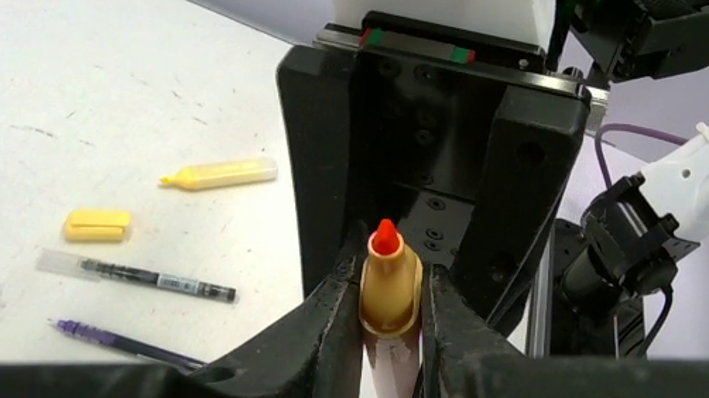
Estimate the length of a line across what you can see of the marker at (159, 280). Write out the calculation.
Real size ~ 14.1 cm
Edge pixels: (40, 259), (235, 294)
Size in pixels = sqrt((235 - 40)**2 + (294 - 259)**2) = 198 px
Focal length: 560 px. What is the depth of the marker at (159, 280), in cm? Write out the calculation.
Distance from the camera = focal length * real size / size in pixels = 560 * 14.1 / 198 = 39.9 cm
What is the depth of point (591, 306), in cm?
52.8
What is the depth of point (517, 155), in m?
0.132
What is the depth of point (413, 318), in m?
0.122
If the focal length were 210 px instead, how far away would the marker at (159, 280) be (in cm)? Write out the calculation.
Distance from the camera = focal length * real size / size in pixels = 210 * 14.1 / 198 = 15.0 cm
